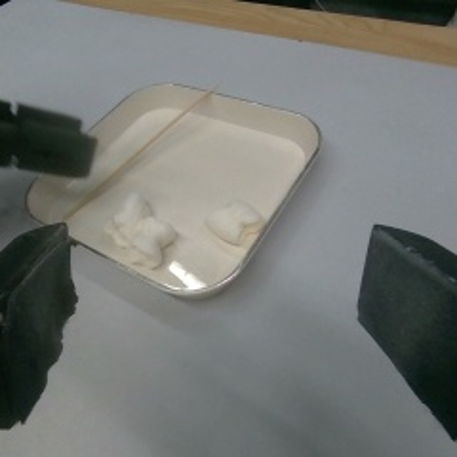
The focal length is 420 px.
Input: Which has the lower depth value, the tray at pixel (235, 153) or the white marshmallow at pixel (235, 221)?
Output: The white marshmallow.
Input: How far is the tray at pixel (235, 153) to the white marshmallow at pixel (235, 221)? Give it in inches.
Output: 2.7 inches.
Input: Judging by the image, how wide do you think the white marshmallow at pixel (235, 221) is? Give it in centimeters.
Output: 2.5 centimeters.
